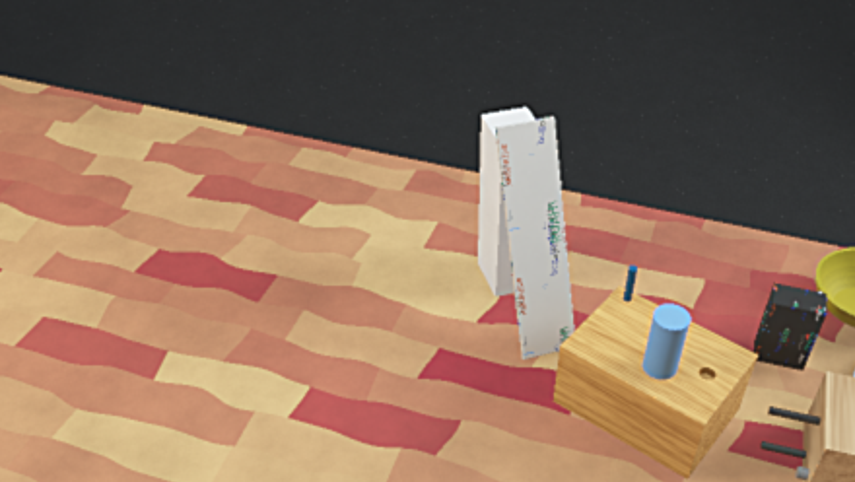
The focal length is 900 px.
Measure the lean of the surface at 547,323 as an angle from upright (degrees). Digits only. 26
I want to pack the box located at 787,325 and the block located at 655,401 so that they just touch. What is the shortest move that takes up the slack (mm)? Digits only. 60
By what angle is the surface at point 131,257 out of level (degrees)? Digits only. 0
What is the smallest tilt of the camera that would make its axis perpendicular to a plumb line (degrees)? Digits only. 40
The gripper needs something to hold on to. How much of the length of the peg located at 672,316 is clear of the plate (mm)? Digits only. 55
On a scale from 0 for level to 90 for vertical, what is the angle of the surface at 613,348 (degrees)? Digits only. 0
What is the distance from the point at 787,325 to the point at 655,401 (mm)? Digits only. 164
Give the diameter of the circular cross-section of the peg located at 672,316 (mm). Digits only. 27
